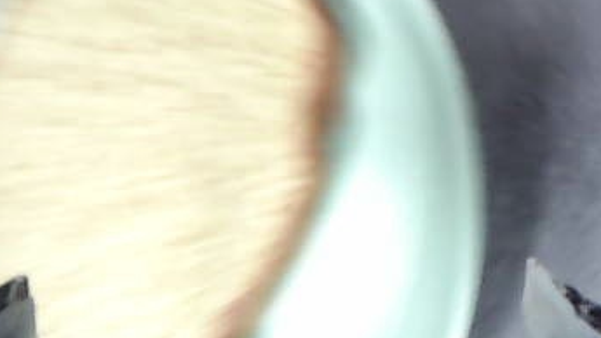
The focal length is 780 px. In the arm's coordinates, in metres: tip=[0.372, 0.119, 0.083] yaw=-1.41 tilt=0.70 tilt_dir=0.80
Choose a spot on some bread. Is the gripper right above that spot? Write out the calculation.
Bread: pixel (131, 164)
Spot straight below the gripper: (403, 294)
Gap right in the image ≈ -0.071 m
Gap up in the image ≈ 0.034 m
Image right, in the arm's axes = (cos(yaw), sin(yaw)) = (cos(-1.41), sin(-1.41)) = (0.160, -0.987)
Image up, in the arm's axes = (-sin(yaw), cos(yaw)) = (0.987, 0.160)
Move = gap right × image right + gap up × image up = -0.071 × (0.160, -0.987) + 0.034 × (0.987, 0.160) = (0.022, 0.076) m
Target = tip + move = (0.372, 0.119) + (0.022, 0.076) = (0.394, 0.195) m
Distance to move = √(0.022² + 0.076²) = 0.079 m
Lined up (within 0.02 m)? 0.079 ≥ 0.02, so no
